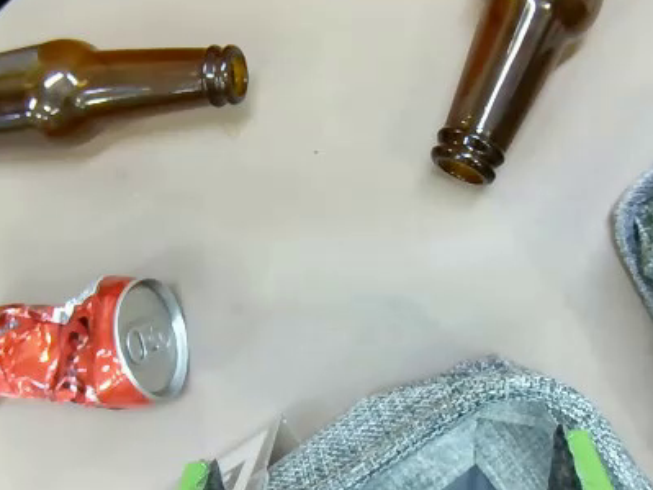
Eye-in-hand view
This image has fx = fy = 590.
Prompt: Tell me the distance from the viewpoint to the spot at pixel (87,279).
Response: approximately 27.3 centimetres

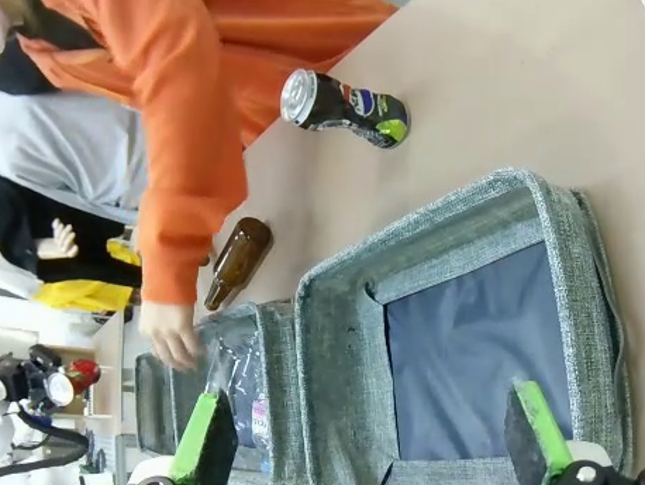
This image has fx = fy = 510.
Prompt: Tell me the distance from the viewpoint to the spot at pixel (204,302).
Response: approximately 88.4 centimetres

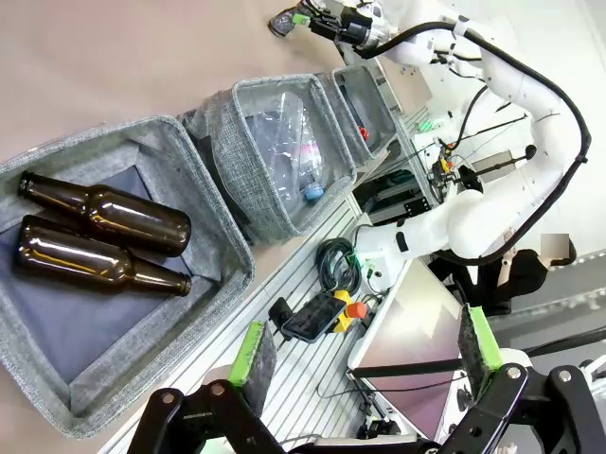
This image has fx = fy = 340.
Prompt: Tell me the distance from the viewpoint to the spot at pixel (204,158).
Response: approximately 44.2 centimetres

